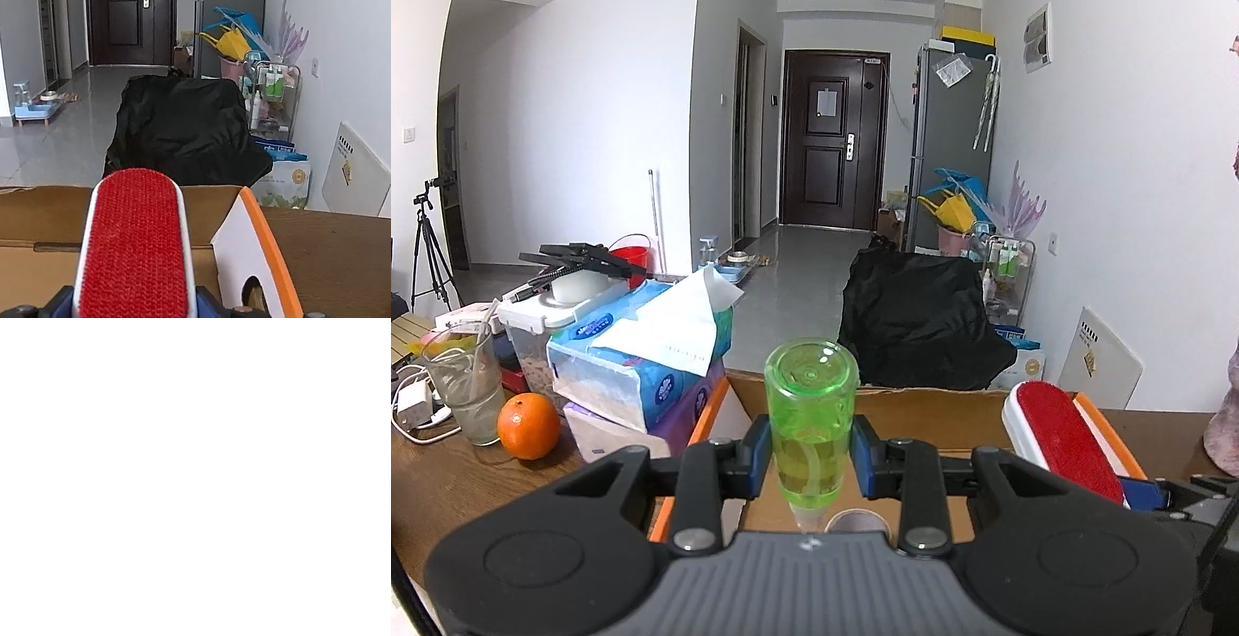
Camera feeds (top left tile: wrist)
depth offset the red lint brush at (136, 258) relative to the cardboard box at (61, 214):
-0.14 metres
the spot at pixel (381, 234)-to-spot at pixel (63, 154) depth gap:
1.72 metres
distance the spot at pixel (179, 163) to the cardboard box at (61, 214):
1.00 metres
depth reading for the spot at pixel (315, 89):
1.53 metres
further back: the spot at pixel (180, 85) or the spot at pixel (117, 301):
the spot at pixel (180, 85)
